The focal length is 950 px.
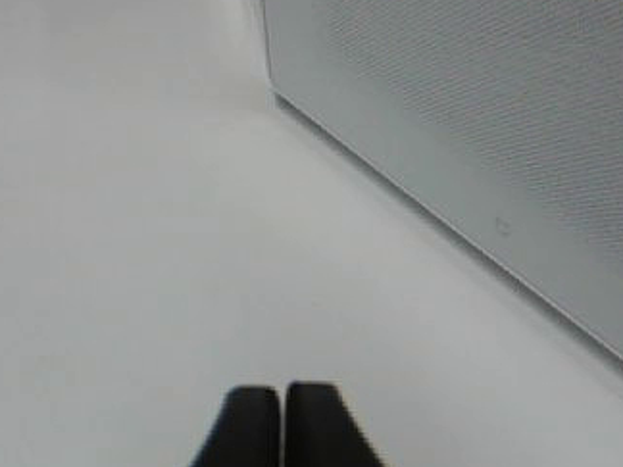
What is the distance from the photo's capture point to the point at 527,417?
392mm

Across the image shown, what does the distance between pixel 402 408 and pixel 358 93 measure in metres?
0.15

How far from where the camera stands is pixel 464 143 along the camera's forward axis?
411 millimetres

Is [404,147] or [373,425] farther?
[404,147]

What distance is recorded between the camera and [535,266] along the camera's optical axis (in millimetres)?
419

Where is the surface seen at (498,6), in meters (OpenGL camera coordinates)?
(0.068, 0.083, -0.348)

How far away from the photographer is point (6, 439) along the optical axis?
0.40 meters

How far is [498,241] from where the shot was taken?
0.43 metres

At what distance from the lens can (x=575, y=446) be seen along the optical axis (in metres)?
0.38

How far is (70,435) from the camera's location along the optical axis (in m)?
0.40

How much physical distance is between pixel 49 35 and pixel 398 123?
0.26 m

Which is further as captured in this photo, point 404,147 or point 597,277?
point 404,147

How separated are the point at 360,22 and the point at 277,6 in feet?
0.21

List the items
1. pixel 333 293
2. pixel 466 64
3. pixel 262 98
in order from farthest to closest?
pixel 262 98 → pixel 333 293 → pixel 466 64

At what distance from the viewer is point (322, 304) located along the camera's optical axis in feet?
1.42

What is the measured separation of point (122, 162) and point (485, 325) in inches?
8.34

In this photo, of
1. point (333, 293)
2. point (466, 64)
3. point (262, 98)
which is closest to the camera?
point (466, 64)

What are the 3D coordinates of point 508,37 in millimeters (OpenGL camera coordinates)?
(73, 72, -351)

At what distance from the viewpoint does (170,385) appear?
0.41 m

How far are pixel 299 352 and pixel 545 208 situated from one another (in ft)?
0.40

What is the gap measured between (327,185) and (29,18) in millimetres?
248

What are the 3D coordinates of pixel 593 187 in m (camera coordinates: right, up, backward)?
(0.104, 0.017, -0.357)

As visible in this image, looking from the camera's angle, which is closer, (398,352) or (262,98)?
(398,352)
